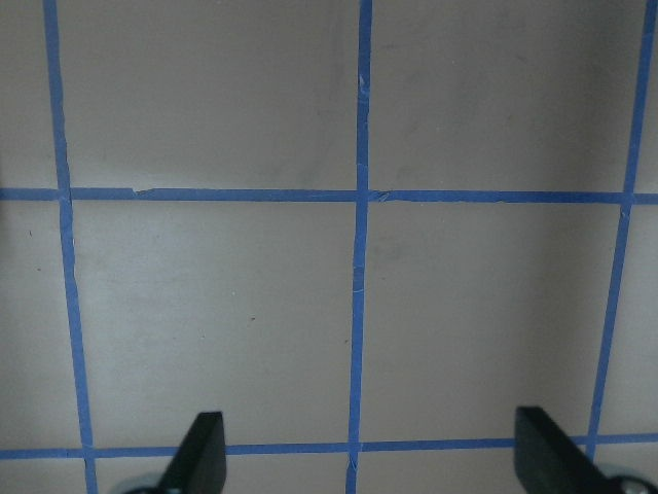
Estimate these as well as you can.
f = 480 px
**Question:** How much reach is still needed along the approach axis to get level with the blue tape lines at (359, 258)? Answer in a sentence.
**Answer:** The remaining forward travel before the fingers are even with the blue tape lines at (359, 258) is 26.8 centimeters.

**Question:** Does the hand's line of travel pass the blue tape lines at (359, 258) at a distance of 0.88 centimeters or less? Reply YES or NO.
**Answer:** NO

